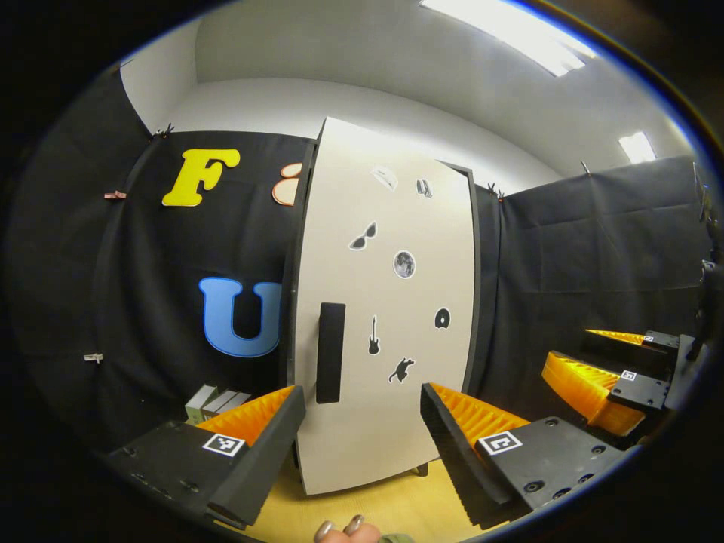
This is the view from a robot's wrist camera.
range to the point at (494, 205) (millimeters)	570
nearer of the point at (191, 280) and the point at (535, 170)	point at (191, 280)
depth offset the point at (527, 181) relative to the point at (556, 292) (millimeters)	451
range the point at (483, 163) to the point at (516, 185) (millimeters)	199
